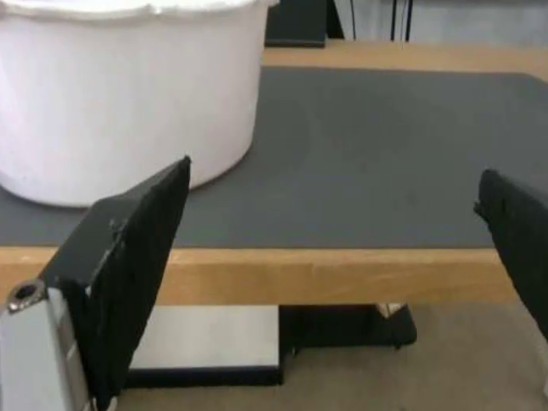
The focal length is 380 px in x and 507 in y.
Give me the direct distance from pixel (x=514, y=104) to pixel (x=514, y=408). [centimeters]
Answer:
It comes to 97.6 cm.
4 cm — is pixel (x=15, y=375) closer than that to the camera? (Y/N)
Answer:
N.
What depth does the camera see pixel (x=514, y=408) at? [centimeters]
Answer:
The camera is 111.3 cm from pixel (x=514, y=408).
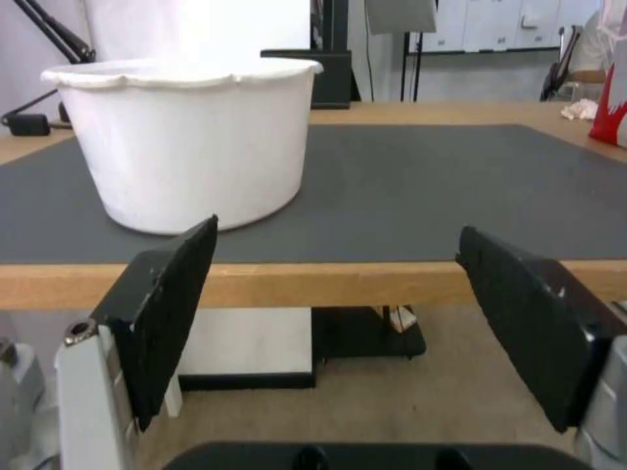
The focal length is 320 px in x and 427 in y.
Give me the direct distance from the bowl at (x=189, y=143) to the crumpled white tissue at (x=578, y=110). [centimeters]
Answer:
It comes to 80.6 cm.
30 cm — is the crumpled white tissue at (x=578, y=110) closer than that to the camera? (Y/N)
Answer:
N.
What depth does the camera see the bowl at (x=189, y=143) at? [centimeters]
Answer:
The camera is 23.0 cm from the bowl at (x=189, y=143).
